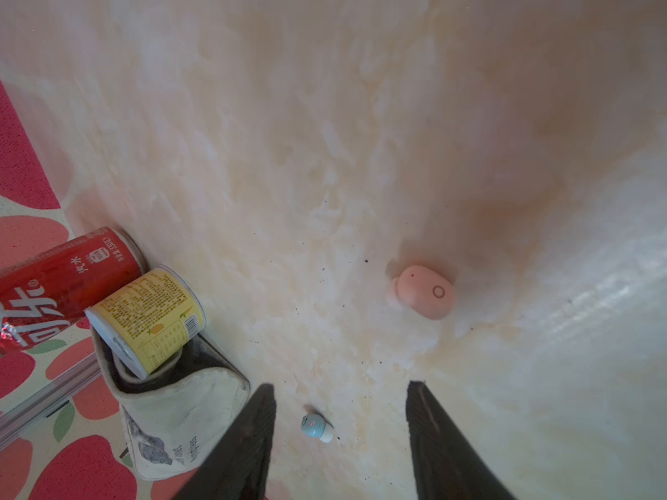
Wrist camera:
The bench seen at (325, 129) is at a depth of 0.108 metres.
When the spot at pixel (494, 30) and the spot at pixel (545, 332) are compared by distance to the camera, the closer is the spot at pixel (494, 30).
The range from the camera to the spot at pixel (609, 414) is 0.098 metres.
